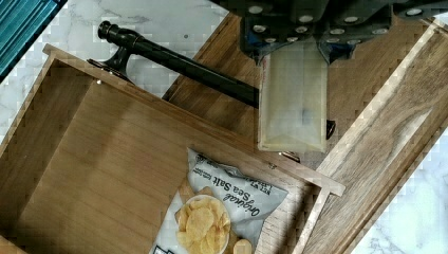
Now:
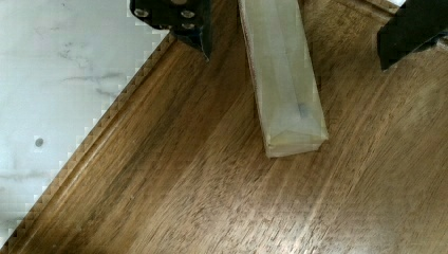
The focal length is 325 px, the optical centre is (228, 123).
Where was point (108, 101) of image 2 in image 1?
[219, 17]
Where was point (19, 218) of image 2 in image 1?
hidden
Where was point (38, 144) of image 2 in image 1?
[186, 37]
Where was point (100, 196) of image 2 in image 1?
[220, 57]
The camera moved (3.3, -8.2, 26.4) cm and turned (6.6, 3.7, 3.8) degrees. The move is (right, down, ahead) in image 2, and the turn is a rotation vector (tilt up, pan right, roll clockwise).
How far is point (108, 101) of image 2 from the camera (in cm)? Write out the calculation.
Same point in image 1: (219, 17)
Lens distortion: small
Without the rotation = (219, 17) rotated by (-6.6, -3.7, -3.8) degrees = (193, 58)
Disparity in x = 193 - 108 = 85 px
Pixels from centre = 193 - 228 = -35 px
Depth = (focal length × move right - pixels from centre × move ahead) / disparity = (325 × 3.3 - (-35) × 26.4) / 85 = (1072.5 - (-924)) / 85 = 1996.5 / 85 = 23.5 cm
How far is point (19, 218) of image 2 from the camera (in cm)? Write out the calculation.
Same point in image 1: hidden, so can't triangulate
Depth by eye ≈ 21.7 cm
